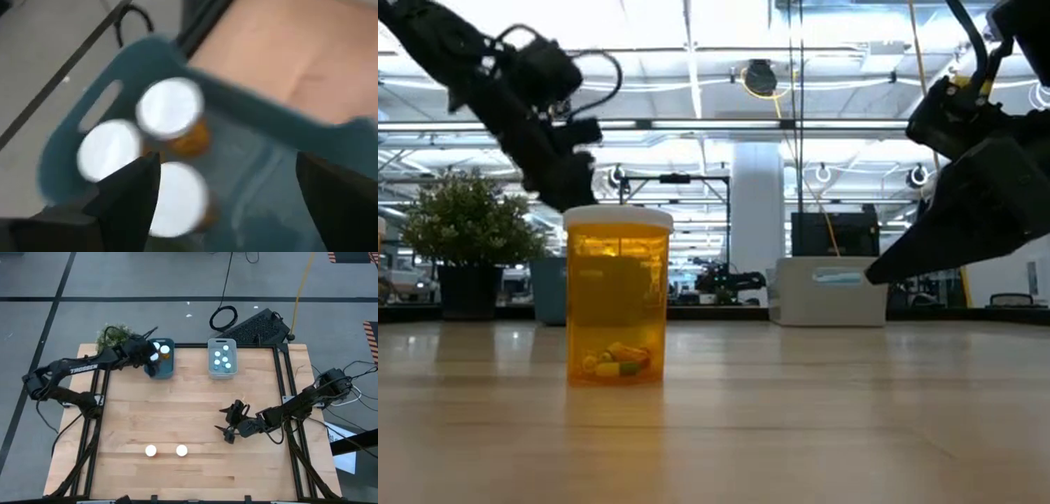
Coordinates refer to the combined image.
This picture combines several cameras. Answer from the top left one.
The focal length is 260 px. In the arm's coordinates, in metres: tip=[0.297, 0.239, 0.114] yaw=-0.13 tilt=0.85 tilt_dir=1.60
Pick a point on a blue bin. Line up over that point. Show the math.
Blue bin: pixel (334, 145)
Going straight down, the gripper lands at: (246, 209)
Error right in the picture ≈ 0.067 m
Error up in the picture ≈ 0.037 m
Picture right, in the arm's axes = (cos(yaw), sin(yaw)) = (cos(-0.13), sin(-0.13)) = (0.992, -0.130)
Picture up, in the arm's axes = (-sin(yaw), cos(yaw)) = (0.130, 0.992)
Move = error right · picture right + error up · picture up = 0.067 · (0.992, -0.130) + 0.037 · (0.130, 0.992) = (0.071, 0.028) m
Target = tip + move = (0.297, 0.239) + (0.071, 0.028) = (0.368, 0.267) m
Distance to move = √(0.071² + 0.028²) = 0.076 m
Lined up before the move (within 0.02 m)? 0.076 ≥ 0.02, so no
